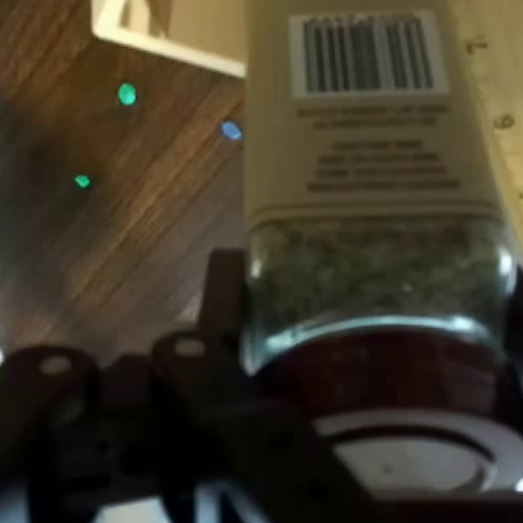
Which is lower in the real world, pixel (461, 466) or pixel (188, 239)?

pixel (188, 239)

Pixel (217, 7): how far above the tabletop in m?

0.040 metres

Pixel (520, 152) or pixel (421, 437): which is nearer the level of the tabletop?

pixel (520, 152)

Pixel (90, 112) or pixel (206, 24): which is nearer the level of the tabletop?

pixel (90, 112)

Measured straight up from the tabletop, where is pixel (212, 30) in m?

0.052 metres

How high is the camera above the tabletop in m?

0.239 metres

